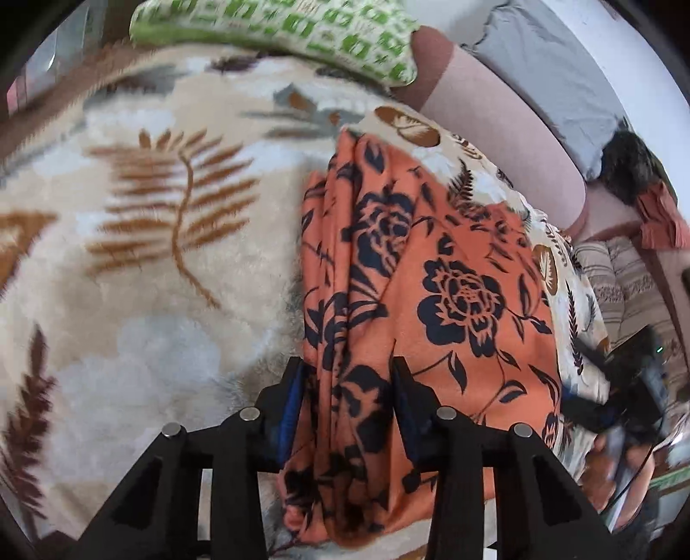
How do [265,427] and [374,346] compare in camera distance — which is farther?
[374,346]

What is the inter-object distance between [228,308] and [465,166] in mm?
444

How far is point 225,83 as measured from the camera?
0.213 m

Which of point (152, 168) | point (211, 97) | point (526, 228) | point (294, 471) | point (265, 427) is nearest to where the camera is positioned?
point (265, 427)

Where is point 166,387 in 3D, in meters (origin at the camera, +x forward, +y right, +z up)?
(0.095, -0.080, -0.041)

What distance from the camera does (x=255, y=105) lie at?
0.213 meters

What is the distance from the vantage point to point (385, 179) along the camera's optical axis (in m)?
0.154

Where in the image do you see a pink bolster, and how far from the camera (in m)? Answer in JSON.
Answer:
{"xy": [495, 130], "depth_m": 0.455}

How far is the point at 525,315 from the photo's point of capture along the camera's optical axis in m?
0.163

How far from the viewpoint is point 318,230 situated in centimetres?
15.9

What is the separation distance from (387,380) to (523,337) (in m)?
0.117

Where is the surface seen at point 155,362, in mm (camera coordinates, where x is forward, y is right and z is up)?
(97, -86, -30)

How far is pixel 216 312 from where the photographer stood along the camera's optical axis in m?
0.120

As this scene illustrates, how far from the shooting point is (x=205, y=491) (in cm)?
8.2

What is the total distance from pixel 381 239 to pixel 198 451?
0.412ft

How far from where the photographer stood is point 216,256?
13.4 centimetres

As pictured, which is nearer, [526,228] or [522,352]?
[522,352]

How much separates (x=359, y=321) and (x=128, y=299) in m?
0.116

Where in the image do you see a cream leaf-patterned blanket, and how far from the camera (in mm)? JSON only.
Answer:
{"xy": [150, 258], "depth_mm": 114}
